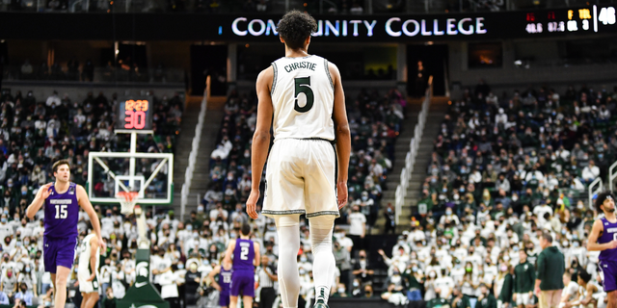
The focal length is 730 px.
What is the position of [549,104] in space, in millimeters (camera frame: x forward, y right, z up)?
(26875, 8833, 1816)

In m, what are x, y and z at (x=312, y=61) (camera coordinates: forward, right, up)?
(5.48, 0.03, 0.69)

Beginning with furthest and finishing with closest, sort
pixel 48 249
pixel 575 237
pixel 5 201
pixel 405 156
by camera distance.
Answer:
1. pixel 405 156
2. pixel 5 201
3. pixel 575 237
4. pixel 48 249

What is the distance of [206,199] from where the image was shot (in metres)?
23.5

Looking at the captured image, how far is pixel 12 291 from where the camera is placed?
59.2 ft

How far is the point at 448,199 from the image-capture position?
2180cm

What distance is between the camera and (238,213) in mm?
21203

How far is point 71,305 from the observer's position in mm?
16531

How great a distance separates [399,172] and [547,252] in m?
14.2

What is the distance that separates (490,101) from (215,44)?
12.5 m

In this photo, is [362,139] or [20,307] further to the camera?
[362,139]

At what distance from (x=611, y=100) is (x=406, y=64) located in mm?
8735

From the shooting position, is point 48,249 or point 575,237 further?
point 575,237

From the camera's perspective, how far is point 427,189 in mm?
22531

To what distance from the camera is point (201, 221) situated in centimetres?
2194

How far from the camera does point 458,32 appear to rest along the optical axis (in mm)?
26453

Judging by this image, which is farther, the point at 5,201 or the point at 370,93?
the point at 370,93

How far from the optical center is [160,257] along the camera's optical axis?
18.3 m

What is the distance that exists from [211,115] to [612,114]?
15529 millimetres

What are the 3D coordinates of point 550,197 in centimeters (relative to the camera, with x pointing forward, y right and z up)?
(2086, 688, -125)

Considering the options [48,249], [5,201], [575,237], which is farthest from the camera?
[5,201]

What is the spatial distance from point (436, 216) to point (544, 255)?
8.71m

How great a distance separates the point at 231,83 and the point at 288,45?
2591 cm
